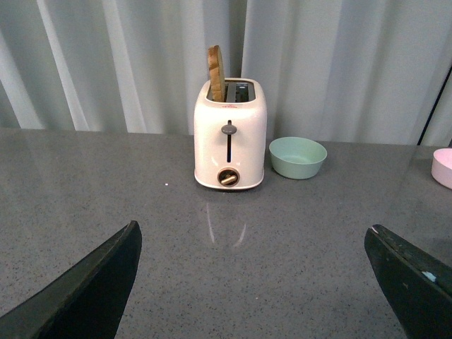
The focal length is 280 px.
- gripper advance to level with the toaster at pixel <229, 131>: 33 centimetres.
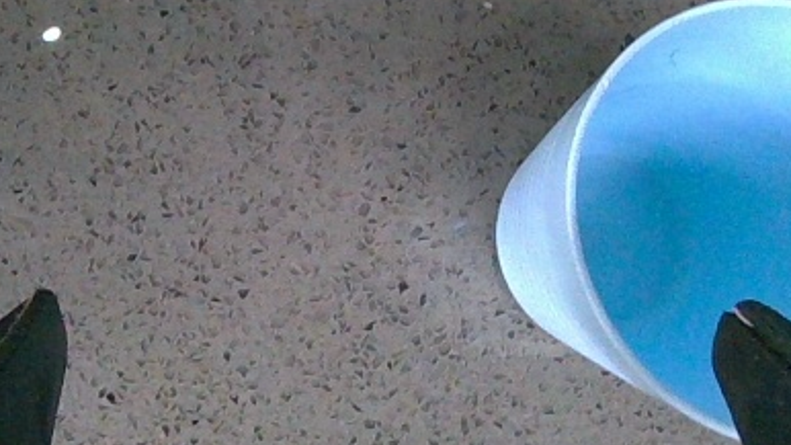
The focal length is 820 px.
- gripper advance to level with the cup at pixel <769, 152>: 8 centimetres.
